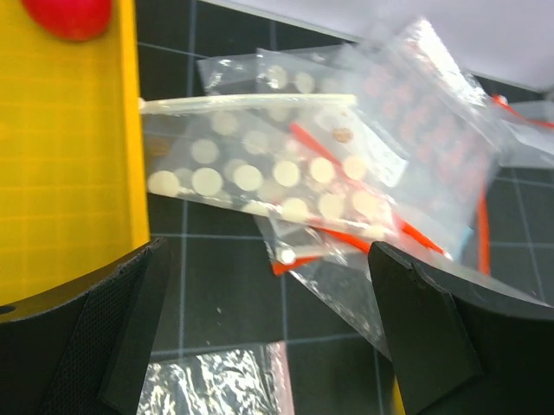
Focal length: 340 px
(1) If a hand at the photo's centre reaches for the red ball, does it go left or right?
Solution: Left.
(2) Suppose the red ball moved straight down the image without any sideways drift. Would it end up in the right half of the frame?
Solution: No.
